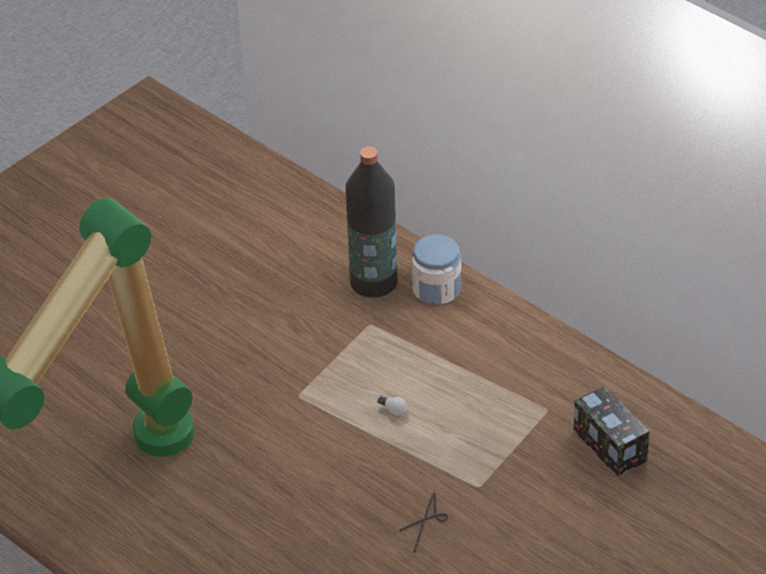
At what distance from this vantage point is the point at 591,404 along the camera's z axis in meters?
4.206

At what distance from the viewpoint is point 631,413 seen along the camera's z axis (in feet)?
13.741

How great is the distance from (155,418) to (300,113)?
120.0cm

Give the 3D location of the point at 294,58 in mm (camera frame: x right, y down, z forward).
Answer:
(-182, -471, 5101)

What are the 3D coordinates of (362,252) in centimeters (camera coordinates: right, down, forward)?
(-3.7, -6.2, 444.6)

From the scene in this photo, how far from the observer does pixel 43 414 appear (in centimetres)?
432.8

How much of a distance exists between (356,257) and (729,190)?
677 mm

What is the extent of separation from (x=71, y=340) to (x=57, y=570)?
529 millimetres

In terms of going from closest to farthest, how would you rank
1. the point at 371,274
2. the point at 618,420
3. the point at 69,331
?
1. the point at 69,331
2. the point at 618,420
3. the point at 371,274

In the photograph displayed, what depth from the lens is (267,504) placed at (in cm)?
416.3

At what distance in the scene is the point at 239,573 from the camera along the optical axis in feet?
13.306

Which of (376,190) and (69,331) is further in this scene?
(376,190)

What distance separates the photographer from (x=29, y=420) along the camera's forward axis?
377.6 cm

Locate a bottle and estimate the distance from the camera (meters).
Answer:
(371,227), 4.401 meters

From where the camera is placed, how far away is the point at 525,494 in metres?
4.164

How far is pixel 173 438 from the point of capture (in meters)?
4.230

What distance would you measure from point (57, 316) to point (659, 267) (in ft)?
4.299

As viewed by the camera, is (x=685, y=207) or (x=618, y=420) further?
(x=685, y=207)
